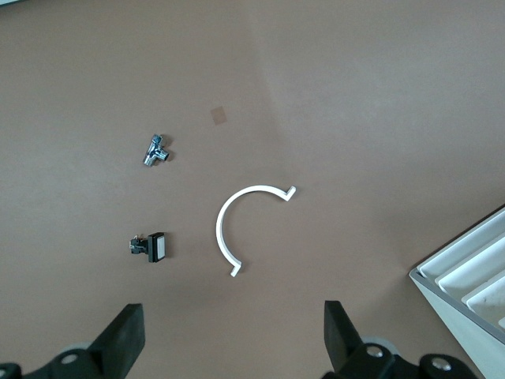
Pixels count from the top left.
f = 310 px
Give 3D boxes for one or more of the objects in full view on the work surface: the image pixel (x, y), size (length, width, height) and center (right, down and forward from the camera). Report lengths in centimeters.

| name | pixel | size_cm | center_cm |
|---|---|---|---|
| white curved plastic hook | [286, 196] | [19.6, 9.3, 2.0] | [-1.3, 5.4, 56.6] |
| small black device | [154, 245] | [6.3, 4.9, 3.1] | [-19.6, 10.6, 57.0] |

